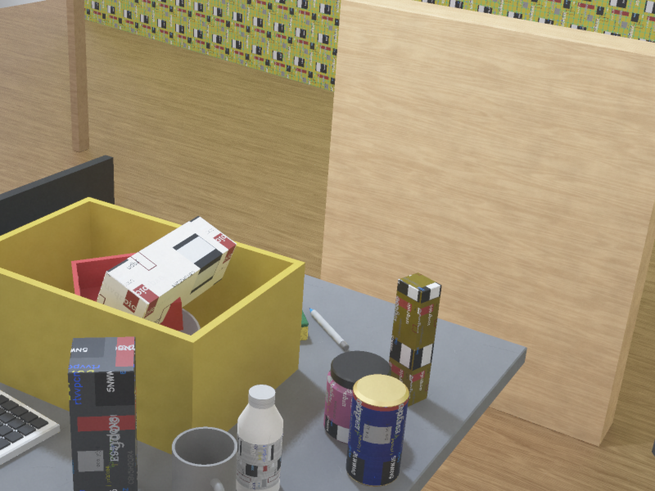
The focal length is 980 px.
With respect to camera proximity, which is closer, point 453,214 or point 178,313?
point 178,313

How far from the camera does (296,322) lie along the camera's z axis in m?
1.357

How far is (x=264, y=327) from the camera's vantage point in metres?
1.272

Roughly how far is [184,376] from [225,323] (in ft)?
0.265

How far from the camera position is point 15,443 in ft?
3.876

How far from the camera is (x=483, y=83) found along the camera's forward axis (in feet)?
7.608

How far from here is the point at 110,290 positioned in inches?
47.67

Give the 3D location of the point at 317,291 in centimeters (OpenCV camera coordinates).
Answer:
(-1.7, 7.7, 162.4)

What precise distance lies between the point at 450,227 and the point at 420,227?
86 millimetres

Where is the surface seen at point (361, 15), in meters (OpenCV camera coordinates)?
(0.084, -0.571, 2.422)

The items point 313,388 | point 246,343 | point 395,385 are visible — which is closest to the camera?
point 395,385

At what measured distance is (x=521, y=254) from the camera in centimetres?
241.8

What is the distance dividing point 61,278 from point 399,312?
0.521 metres

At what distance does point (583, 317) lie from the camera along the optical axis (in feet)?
7.836

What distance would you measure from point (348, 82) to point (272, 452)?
1540 millimetres

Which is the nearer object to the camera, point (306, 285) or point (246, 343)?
point (246, 343)

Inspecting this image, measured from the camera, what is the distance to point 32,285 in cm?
122.1
